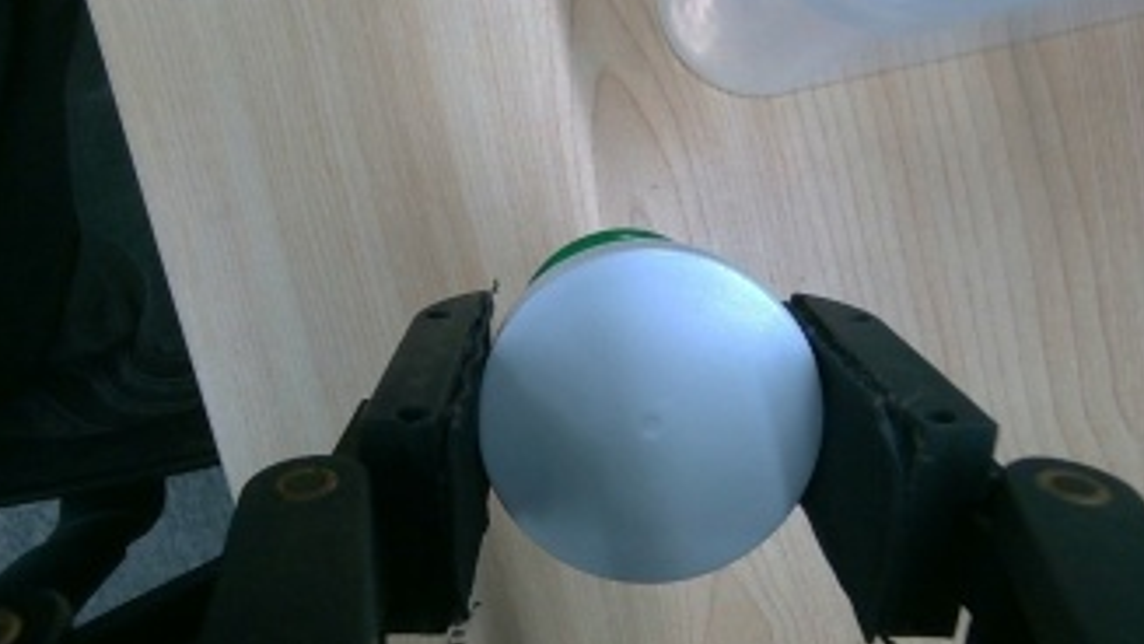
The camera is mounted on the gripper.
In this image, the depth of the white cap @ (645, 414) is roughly 8 centimeters.
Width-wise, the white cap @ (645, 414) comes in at 4 centimeters.
